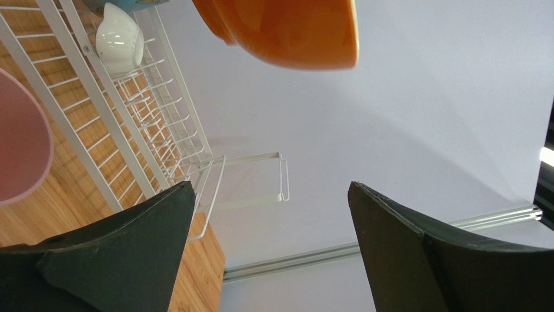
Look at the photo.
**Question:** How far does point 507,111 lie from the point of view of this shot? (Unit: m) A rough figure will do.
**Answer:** Approximately 0.66 m.

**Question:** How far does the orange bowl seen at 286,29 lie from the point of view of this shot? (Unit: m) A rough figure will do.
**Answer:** Approximately 0.12 m.

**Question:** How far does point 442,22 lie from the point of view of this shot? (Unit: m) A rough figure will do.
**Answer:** Approximately 0.57 m.

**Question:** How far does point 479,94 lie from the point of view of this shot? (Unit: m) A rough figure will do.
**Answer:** Approximately 0.64 m.

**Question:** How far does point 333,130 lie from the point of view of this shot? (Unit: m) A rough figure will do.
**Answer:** Approximately 0.68 m.

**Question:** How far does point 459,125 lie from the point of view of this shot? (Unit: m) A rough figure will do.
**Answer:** Approximately 0.68 m.

